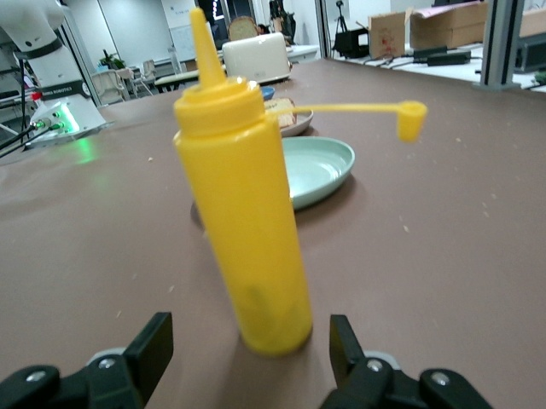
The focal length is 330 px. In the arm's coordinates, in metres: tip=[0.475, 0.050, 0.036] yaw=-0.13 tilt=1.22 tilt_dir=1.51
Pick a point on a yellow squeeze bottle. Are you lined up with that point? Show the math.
Yellow squeeze bottle: at (242, 221)
Spot straight below the gripper: (269, 377)
Error right in the picture ≈ 0.007 m, after correcting for the viewing angle (in raw pixels, the point is left of the landing spot)
Error up in the picture ≈ 0.007 m
Picture right, in the arm's axes = (cos(yaw), sin(yaw)) = (cos(-0.13), sin(-0.13)) = (0.992, -0.130)
Picture up, in the arm's axes = (-sin(yaw), cos(yaw)) = (0.130, 0.992)
Move = error right · picture right + error up · picture up = 0.007 · (0.992, -0.130) + 0.007 · (0.130, 0.992) = (0.008, 0.006) m
Target = tip + move = (0.475, 0.050) + (0.008, 0.006) = (0.483, 0.056) m
Distance to move = √(0.008² + 0.006²) = 0.010 m
Lined up (within 0.02 m)? 0.010 < 0.02, so yes
